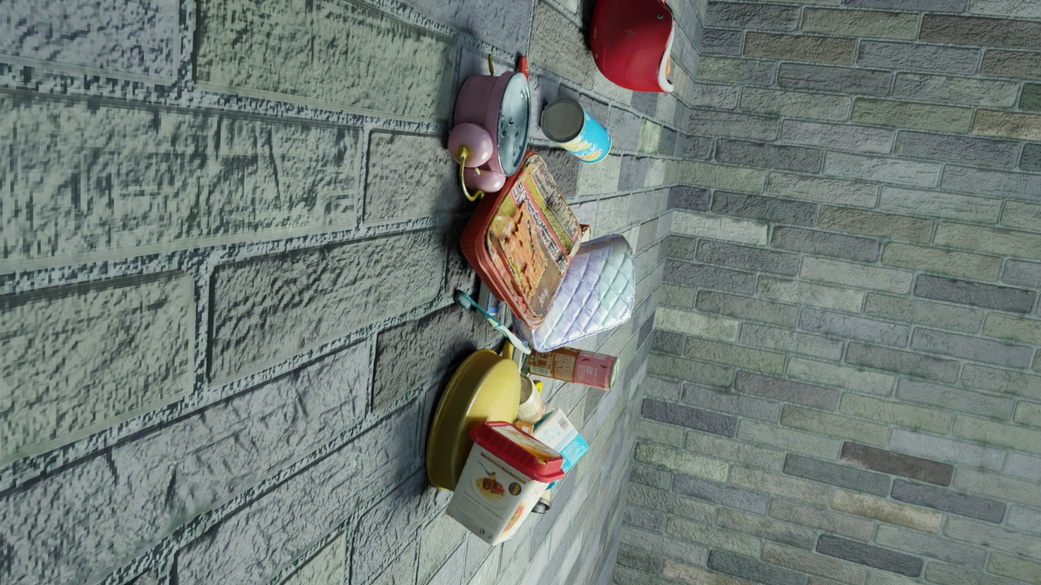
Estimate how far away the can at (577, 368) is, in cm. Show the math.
Edges: (527, 356), (617, 375)
Actual size parallel to the image plane: about 15.2 cm
Apparent size = sqrt((617 - 527)^2 + (375 - 356)^2) = 92 px
Focal length: about 750 px
Depth = focal length * actual size / apparent size = 750 * 15.2 / 92 = 123.9 cm
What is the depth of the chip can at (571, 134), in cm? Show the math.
Edges: (544, 107), (609, 151)
Actual size parallel to the image plane: about 12.8 cm
Apparent size = sqrt((609 - 544)^2 + (151 - 107)^2) = 78 px
Depth = focal length * actual size / apparent size = 750 * 12.8 / 78 = 123.1 cm
